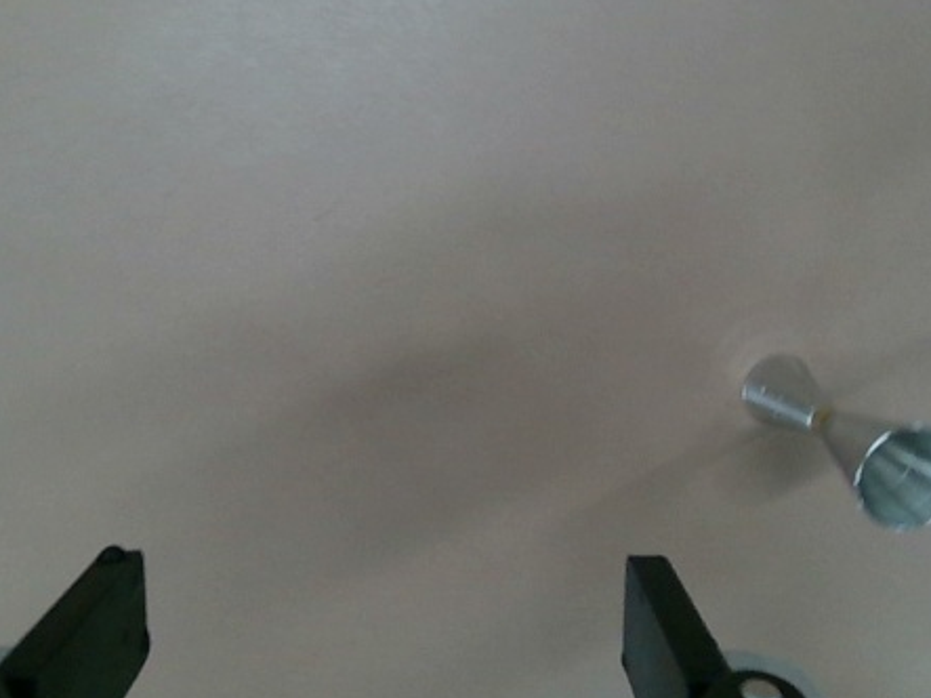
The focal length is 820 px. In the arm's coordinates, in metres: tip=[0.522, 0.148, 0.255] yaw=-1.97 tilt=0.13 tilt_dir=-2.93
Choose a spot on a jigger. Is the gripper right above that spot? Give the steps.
Jigger: at (858, 442)
Where the gripper would land: (382, 287)
Error right in the picture ≈ 0.206 m
Error up in the picture ≈ -0.058 m
Picture right, in the arm's axes = (cos(yaw), sin(yaw)) = (cos(-1.97), sin(-1.97)) = (-0.389, -0.921)
Picture up, in the arm's axes = (-sin(yaw), cos(yaw)) = (0.921, -0.389)
Move = error right × picture right + error up × picture up = 0.206 × (-0.389, -0.921) + (-0.058) × (0.921, -0.389) = (-0.134, -0.167) m
Goal = tip + move = (0.522, 0.148) + (-0.134, -0.167) = (0.388, -0.019) m
Length of the move = √((-0.134)² + (-0.167)²) = 0.214 m
Lined up (within 0.02 m)? 0.214 ≥ 0.02, so no
